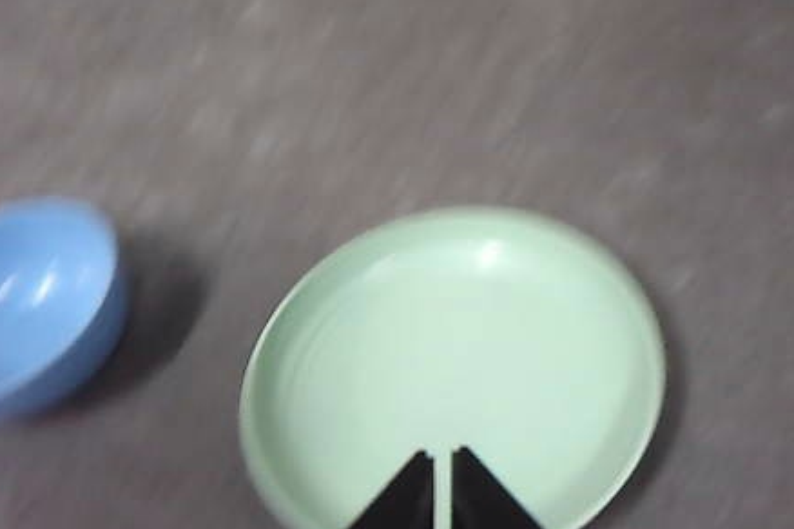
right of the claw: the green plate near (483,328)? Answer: Yes.
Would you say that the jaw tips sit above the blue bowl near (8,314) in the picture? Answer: No.
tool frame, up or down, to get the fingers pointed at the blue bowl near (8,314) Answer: Down.
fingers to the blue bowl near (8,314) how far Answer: 447 millimetres.
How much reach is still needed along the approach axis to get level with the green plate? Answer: 283 millimetres.
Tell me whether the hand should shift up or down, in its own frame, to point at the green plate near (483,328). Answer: Down.
